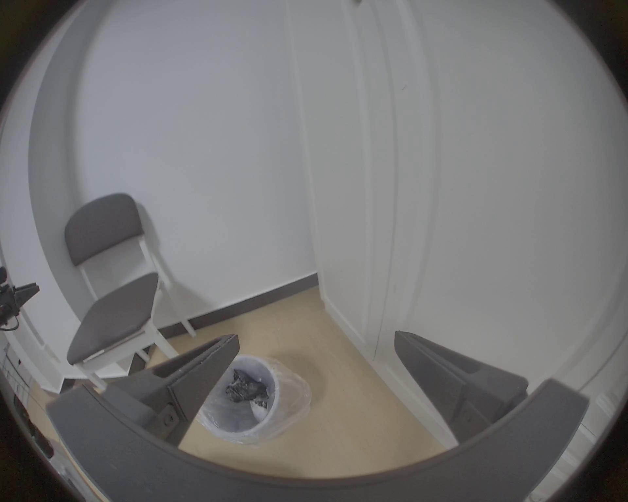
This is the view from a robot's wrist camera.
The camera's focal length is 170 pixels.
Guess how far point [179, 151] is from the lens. around 0.501 m
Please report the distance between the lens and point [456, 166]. around 0.153 m
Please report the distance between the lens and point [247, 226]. around 0.755 m
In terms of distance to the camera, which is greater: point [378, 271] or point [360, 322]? point [360, 322]
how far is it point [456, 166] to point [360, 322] around 0.494 m
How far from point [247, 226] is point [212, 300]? around 0.444 m
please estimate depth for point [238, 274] around 0.815 m
